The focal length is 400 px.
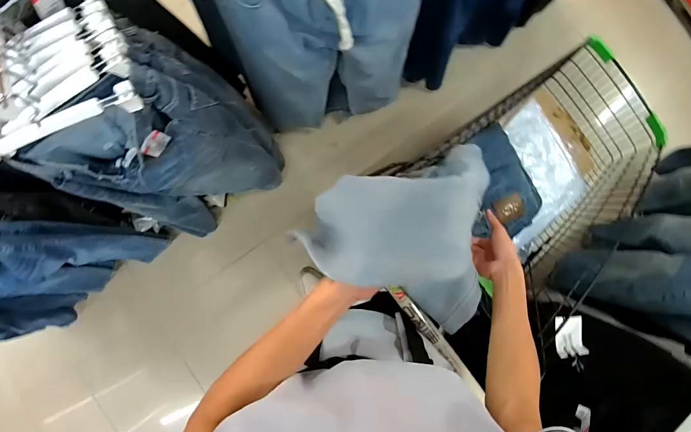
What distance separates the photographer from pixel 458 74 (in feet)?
5.207

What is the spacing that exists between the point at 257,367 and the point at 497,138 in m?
0.888

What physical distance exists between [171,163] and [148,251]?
80.2cm

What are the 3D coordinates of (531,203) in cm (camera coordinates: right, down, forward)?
(52.4, -2.8, 102.6)

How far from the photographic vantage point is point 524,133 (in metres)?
1.107

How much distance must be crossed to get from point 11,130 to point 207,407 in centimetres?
48.5

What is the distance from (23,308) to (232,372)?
4.140 ft

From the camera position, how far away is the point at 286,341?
0.403 meters

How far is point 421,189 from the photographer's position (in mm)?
382

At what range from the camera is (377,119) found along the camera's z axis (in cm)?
155.0

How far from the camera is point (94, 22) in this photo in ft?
1.456

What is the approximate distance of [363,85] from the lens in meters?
1.264

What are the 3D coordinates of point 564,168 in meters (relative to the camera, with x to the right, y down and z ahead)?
(0.702, -0.136, 1.115)

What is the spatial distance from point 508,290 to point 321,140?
1137 mm

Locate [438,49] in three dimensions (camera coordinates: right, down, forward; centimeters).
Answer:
(35.4, -59.2, 132.5)

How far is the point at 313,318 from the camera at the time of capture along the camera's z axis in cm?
40.1

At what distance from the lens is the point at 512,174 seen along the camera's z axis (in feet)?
3.298

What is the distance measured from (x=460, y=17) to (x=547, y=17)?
0.760 meters
